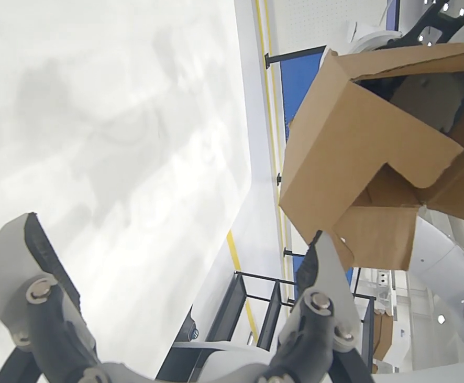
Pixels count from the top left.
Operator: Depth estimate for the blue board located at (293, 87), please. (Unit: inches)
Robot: The blue board located at (293, 87) sits about 119.4 inches away.
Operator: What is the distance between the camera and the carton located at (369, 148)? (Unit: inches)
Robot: Somewhere near 5.7 inches.
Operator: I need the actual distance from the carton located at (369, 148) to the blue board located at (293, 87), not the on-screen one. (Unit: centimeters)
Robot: 315.4 centimeters or so.
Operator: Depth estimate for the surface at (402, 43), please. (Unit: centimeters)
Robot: Estimated at 26.8 centimeters.
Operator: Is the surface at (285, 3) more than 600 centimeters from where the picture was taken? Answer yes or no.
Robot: No.
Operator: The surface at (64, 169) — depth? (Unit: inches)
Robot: Roughly 7.6 inches.
